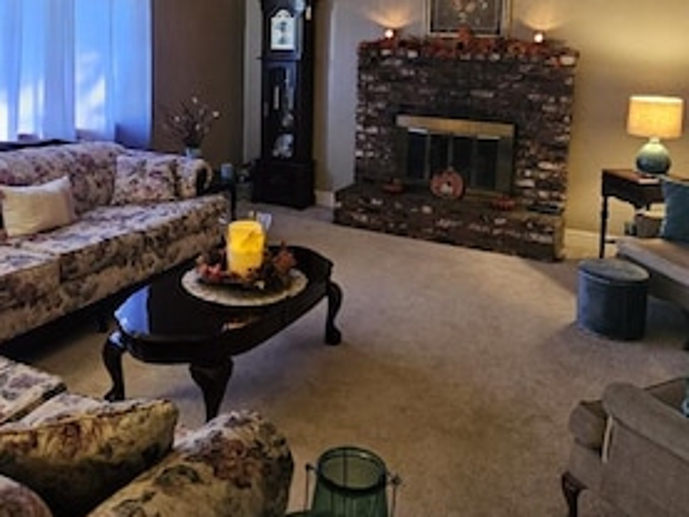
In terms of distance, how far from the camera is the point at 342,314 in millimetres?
4596

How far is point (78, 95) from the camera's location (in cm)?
546

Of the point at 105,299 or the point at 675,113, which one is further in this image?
the point at 675,113

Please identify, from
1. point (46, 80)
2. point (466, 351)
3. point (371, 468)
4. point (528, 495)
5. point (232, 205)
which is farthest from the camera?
point (232, 205)

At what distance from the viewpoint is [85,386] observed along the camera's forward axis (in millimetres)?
3568

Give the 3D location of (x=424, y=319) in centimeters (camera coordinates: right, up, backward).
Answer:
(44, -35, -460)

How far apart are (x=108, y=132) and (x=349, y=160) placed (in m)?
2.35

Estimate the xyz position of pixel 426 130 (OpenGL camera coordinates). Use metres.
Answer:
(0.67, 1.07, -6.68)

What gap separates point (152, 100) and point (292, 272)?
3.17m

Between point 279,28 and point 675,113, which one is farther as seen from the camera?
point 279,28

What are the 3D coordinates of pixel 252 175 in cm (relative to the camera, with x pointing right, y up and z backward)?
(-88, 79, -742)

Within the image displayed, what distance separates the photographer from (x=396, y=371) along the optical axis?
12.7ft

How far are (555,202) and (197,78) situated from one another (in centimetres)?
314

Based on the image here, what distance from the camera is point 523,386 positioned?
3.79m

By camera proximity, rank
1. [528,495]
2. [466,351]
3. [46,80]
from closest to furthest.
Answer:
[528,495] → [466,351] → [46,80]

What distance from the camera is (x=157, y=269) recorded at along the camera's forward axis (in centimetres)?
456

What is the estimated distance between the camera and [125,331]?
3004 millimetres

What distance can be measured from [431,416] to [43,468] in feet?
7.02

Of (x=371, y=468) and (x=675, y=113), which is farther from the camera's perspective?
(x=675, y=113)

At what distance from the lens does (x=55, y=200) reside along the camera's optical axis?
437cm

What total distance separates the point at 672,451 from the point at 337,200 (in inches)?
184

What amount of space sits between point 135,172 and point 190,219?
0.61m

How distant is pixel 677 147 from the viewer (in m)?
5.95
